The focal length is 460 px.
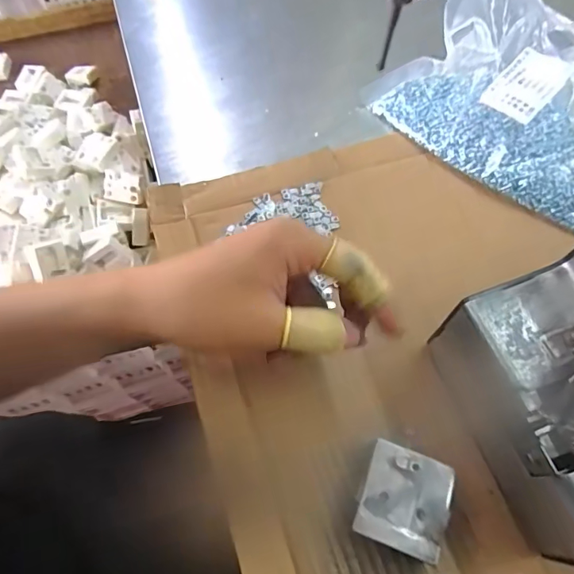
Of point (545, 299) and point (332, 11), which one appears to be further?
point (332, 11)

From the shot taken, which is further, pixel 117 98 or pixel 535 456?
pixel 117 98

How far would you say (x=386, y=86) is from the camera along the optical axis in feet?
1.290

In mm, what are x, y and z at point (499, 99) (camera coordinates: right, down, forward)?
(155, -137, 332)

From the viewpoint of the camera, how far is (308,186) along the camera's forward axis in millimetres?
351

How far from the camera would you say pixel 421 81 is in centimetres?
38.8

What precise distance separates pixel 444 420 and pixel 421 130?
0.223 m

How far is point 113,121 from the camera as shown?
1.743ft

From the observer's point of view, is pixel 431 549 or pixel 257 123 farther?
pixel 257 123

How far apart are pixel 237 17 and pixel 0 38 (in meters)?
0.400

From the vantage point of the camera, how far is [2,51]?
61.0cm

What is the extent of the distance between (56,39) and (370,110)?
1.636 feet

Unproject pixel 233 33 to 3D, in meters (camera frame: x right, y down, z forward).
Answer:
(-0.051, -0.244, 0.431)

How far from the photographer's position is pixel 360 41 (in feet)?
1.405

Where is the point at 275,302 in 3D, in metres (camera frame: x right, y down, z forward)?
(-0.006, 0.007, 0.218)

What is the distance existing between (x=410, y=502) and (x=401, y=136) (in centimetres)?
27.1

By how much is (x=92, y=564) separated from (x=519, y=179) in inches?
16.29

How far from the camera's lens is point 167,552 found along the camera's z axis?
0.346 metres

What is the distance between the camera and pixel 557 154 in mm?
330

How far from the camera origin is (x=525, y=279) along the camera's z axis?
0.764 feet

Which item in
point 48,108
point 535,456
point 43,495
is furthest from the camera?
point 48,108

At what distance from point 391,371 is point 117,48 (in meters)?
0.580

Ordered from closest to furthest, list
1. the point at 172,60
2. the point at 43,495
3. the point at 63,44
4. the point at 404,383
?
1. the point at 404,383
2. the point at 43,495
3. the point at 172,60
4. the point at 63,44
